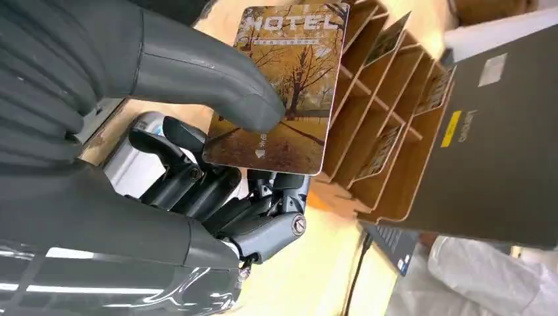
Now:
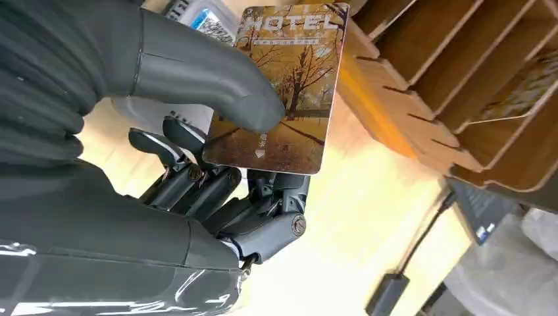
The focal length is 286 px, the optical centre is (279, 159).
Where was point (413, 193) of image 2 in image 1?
[338, 241]
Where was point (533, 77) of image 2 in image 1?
[381, 147]
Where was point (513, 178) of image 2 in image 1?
[392, 213]
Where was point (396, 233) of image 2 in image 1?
[333, 279]
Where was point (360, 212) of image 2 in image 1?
[299, 265]
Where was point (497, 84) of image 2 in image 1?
[364, 153]
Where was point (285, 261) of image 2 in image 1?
out of view
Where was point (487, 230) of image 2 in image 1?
[405, 261]
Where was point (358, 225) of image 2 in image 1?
[299, 278]
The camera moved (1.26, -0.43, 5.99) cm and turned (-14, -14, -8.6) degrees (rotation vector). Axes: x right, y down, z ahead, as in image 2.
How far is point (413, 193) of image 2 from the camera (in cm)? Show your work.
Match in image 1: (338, 241)
Lens distortion: small
Without the rotation = (338, 241) rotated by (14, 14, 8.6) degrees = (403, 186)
Shift in x = 403 − 413 = -10 px
Pixels from centre = 403 − 279 = 124 px
Depth = (focal length × move right − pixels from centre × move ahead) / shift = (286 × 1.26 − 124 × 5.99) / (-10) = (360.36 − 742.76) / (-10) = -382.4 / (-10) = 38.2 cm
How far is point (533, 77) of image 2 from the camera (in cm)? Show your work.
Match in image 1: (381, 147)
Lens distortion: small
Without the rotation = (381, 147) rotated by (14, 14, 8.6) degrees = (482, 93)
Shift in x = 482 − 533 = -51 px
Pixels from centre = 482 − 279 = 203 px
Depth = (focal length × move right − pixels from centre × move ahead) / shift = (286 × 1.26 − 203 × 5.99) / (-51) = (360.36 − 1215.97) / (-51) = -855.61 / (-51) = 16.8 cm
